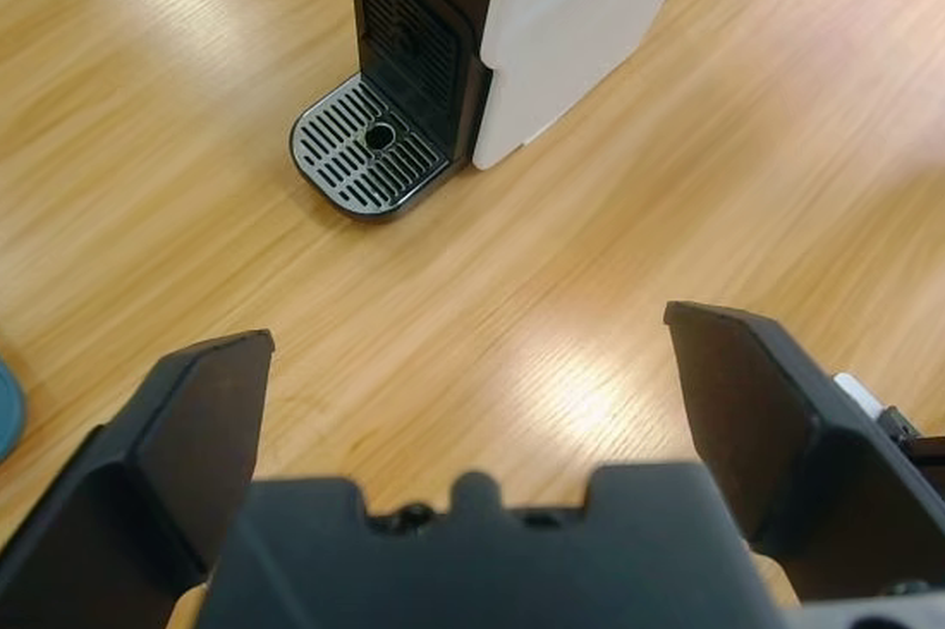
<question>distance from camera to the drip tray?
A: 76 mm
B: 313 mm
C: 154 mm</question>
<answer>B</answer>
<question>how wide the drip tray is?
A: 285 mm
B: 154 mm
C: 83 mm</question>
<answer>C</answer>
